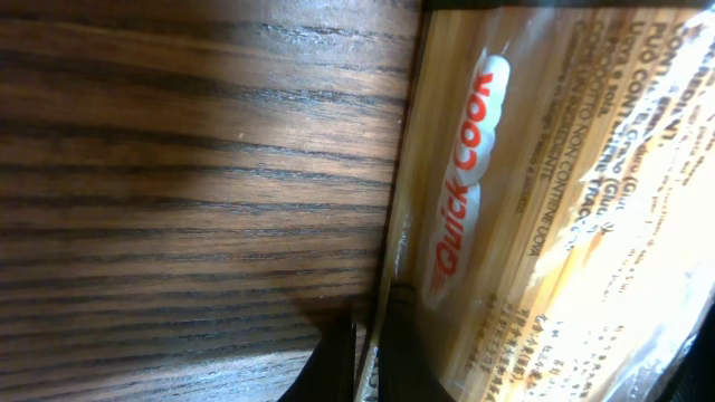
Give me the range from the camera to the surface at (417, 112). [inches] 3.1 in
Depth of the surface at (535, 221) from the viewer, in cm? 6.5 cm
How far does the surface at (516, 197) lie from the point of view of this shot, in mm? 66 mm
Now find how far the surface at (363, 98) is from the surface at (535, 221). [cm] 4.1 cm
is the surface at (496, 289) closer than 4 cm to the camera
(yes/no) No
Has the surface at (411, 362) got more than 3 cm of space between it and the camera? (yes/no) Yes
